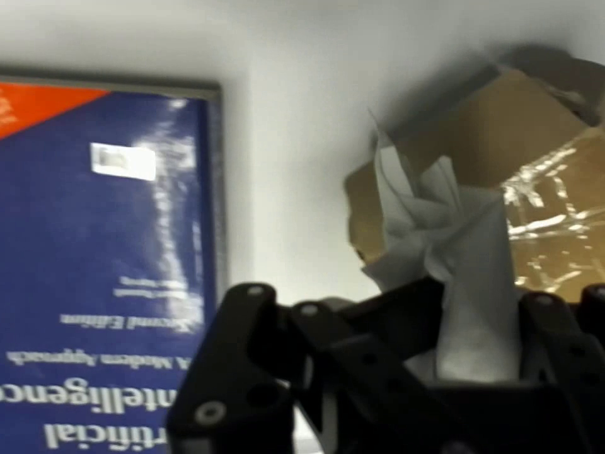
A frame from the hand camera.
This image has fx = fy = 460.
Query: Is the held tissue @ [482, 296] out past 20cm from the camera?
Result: no
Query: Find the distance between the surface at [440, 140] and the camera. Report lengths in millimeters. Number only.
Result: 222
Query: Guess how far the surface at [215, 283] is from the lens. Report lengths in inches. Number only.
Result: 9.7
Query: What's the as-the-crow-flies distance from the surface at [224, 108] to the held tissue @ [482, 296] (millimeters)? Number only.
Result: 177
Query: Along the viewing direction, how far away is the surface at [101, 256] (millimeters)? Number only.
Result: 237
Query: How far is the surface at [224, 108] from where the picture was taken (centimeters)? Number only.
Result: 25.2
